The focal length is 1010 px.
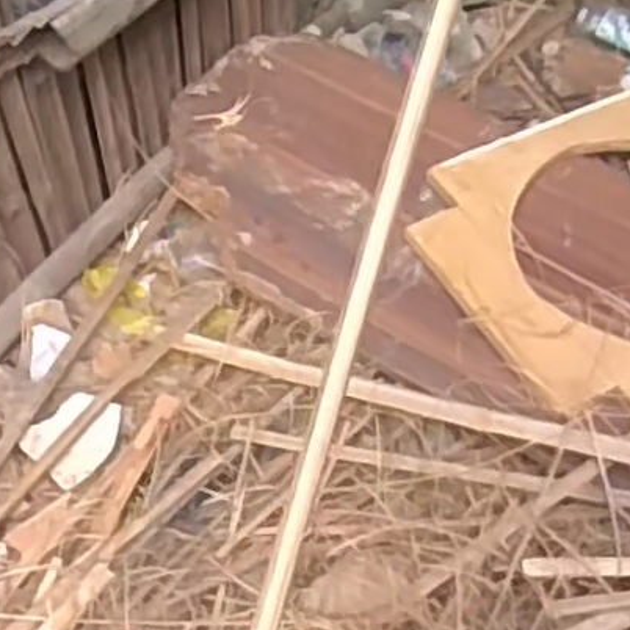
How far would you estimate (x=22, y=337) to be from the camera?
1149mm

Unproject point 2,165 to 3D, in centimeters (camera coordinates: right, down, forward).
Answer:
(-35.4, -16.9, 112.3)

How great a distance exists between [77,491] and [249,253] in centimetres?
36.1

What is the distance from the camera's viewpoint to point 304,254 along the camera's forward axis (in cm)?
126.0

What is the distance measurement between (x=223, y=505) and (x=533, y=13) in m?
0.893

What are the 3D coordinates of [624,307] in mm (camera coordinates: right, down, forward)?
(328, -5, 1123)

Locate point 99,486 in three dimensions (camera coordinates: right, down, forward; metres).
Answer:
(-0.228, 0.181, 1.039)

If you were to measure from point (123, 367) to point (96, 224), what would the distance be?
0.234 m

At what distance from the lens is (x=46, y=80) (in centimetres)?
114.3

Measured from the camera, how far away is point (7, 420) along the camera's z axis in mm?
1083

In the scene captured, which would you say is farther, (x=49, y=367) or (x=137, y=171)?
(x=137, y=171)

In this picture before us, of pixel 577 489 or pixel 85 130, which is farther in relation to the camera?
pixel 85 130

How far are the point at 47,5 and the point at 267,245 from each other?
376mm

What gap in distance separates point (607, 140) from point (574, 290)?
0.867 feet

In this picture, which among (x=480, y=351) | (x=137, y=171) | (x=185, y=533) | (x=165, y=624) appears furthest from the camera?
(x=137, y=171)

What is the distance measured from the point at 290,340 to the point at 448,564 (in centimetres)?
33.3

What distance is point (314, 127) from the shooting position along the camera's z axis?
1.384 m

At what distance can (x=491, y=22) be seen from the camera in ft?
5.310

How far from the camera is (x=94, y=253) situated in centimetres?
126.5

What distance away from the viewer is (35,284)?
120.0 centimetres

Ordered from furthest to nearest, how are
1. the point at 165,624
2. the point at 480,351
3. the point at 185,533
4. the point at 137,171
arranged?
the point at 137,171 → the point at 480,351 → the point at 185,533 → the point at 165,624

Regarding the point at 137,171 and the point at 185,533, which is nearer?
the point at 185,533

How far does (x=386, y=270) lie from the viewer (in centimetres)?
125.8
